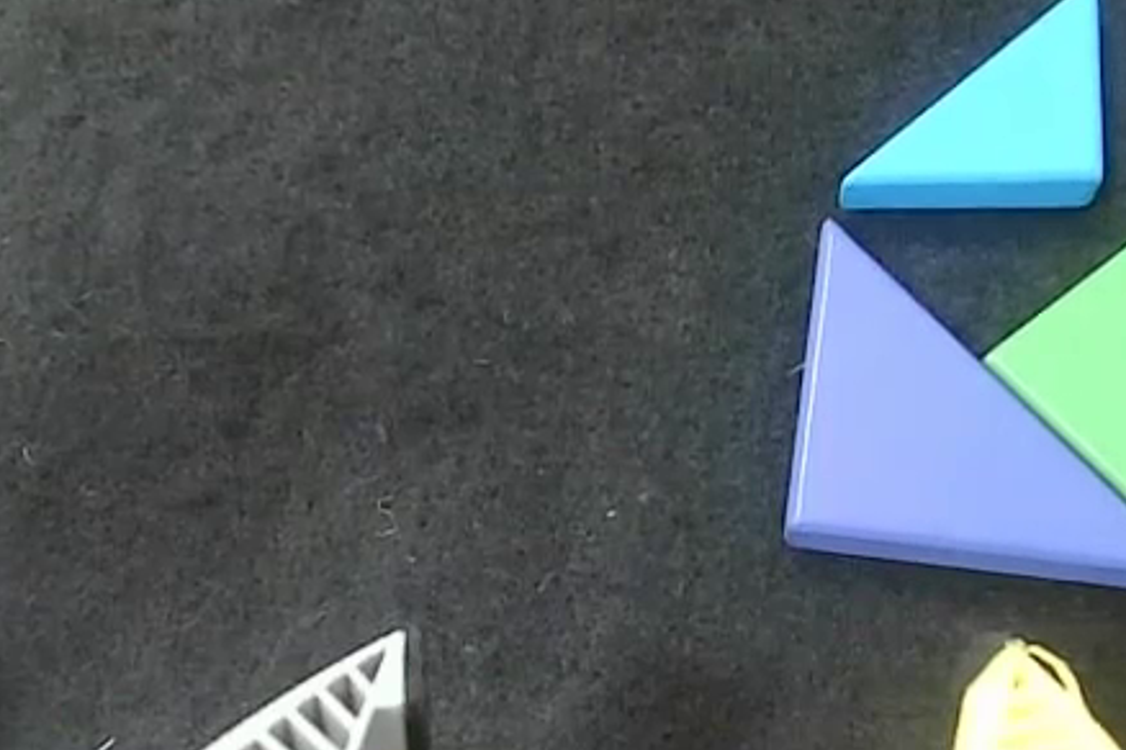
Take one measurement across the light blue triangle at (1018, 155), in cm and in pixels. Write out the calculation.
Physical span ≈ 2.2 cm
Opposite edges: (960, 83), (1060, 207)
Apparent span = √((1060 − 960)² + (207 − 83)²) = 159 px
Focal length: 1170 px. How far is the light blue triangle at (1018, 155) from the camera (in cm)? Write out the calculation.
Depth = focal length × physical span / apparent span = 1170 × 2.2 / 159 = 16.2 cm
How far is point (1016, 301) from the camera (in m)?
0.162
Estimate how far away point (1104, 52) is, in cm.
17.1
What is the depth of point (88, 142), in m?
0.207
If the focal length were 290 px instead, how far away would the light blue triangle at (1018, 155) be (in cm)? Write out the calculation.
Depth = focal length × physical span / apparent span = 290 × 2.2 / 159 = 4.0 cm
